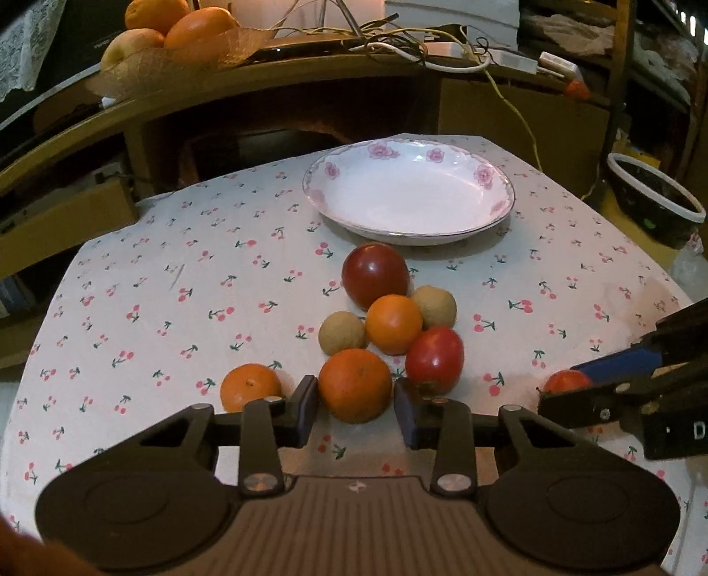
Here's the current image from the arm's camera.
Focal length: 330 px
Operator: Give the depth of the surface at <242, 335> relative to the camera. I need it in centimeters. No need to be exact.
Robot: Roughly 20 cm
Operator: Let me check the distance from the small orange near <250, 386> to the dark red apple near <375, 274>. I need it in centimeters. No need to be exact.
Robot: Roughly 9 cm
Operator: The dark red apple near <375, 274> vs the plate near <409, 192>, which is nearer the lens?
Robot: The dark red apple
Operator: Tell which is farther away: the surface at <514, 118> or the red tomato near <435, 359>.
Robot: The surface at <514, 118>
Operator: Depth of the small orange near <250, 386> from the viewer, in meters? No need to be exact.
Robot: Roughly 0.15 m
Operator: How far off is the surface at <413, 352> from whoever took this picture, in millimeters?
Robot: Roughly 163 mm
